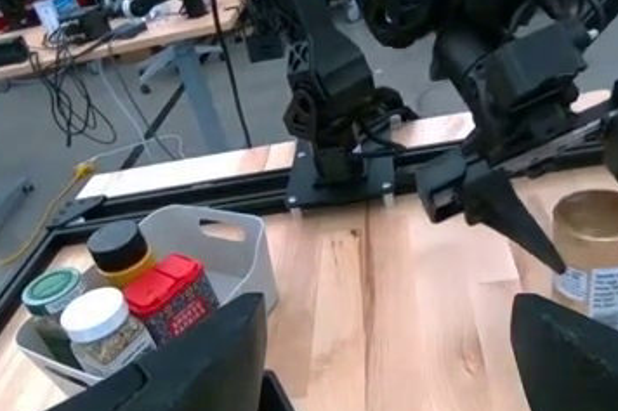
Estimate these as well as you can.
Query: Relative to the white lid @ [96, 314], does the gripper go away from or toward it when sliding slightly right in the camera's view?
Result: away from
Query: Which side edge of the image is the white lid close to, left or right?
Result: left
